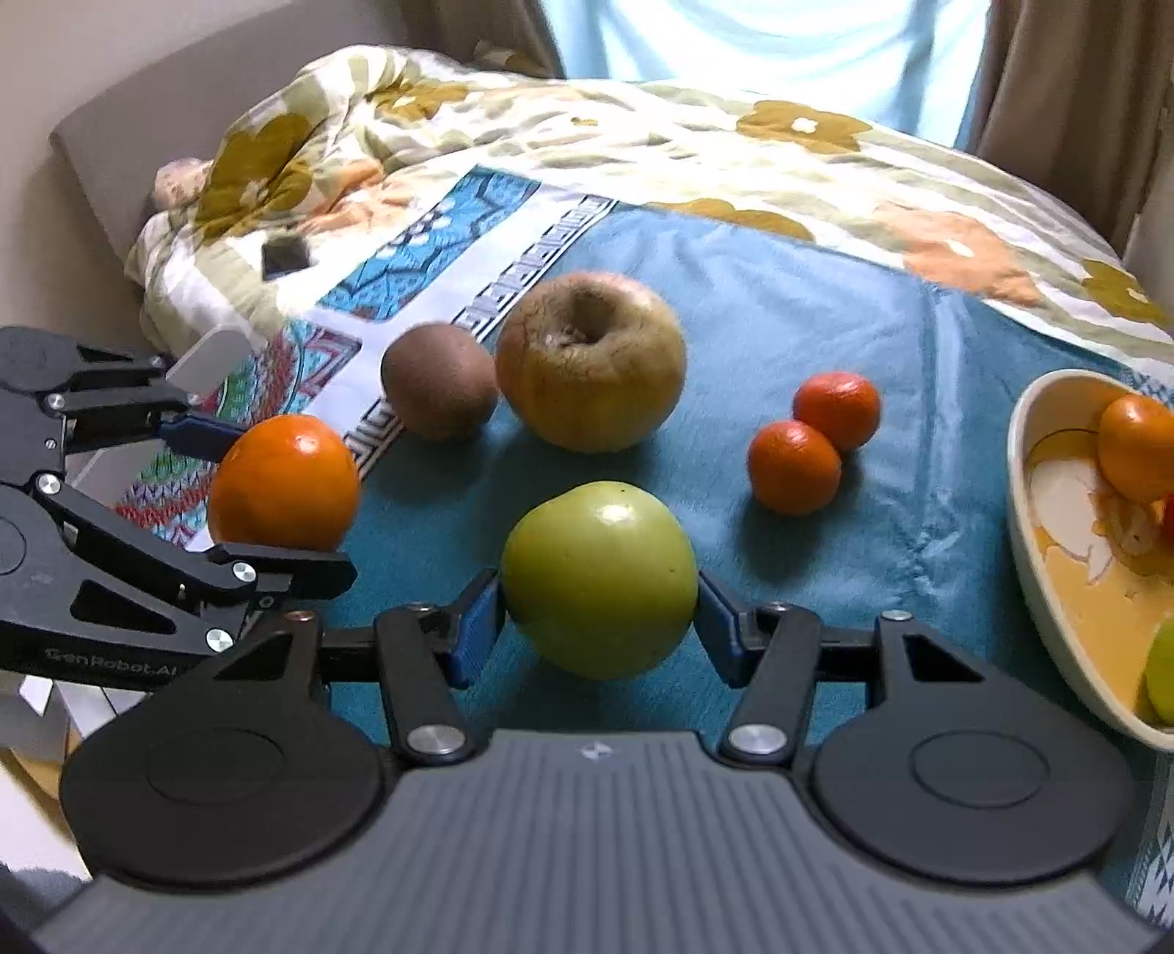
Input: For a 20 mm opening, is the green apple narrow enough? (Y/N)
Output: N
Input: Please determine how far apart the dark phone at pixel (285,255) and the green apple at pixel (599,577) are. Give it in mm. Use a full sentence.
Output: The estimated distance from the green apple to the dark phone is 871 mm.
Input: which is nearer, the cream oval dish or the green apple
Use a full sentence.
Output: Measured from the camera, the closer of the cream oval dish and the green apple is the green apple.
